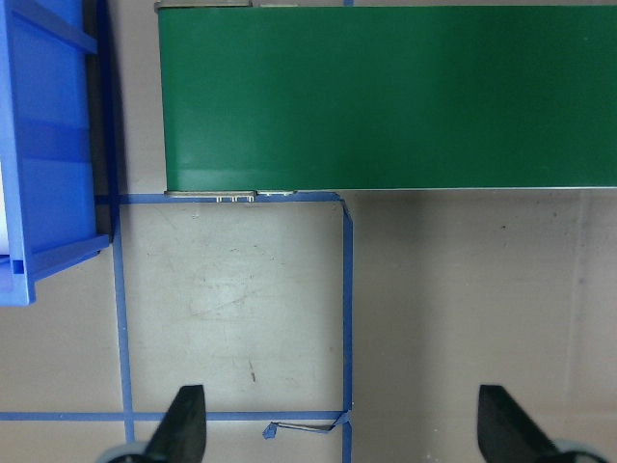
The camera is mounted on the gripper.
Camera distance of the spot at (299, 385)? Looks like 48.7 cm.
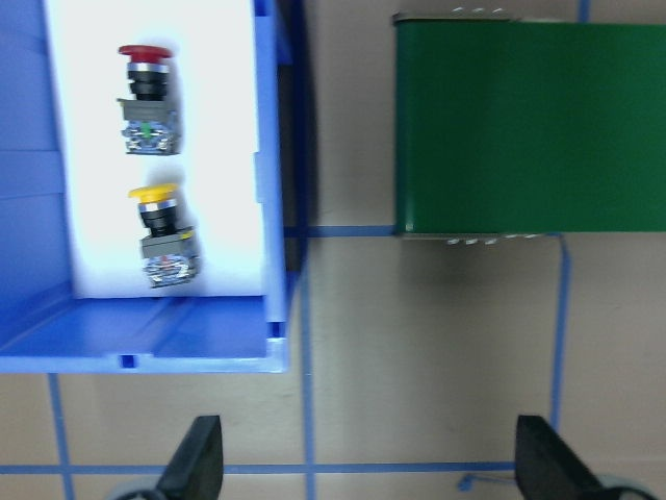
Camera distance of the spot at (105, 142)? Looks like 38.5 cm.
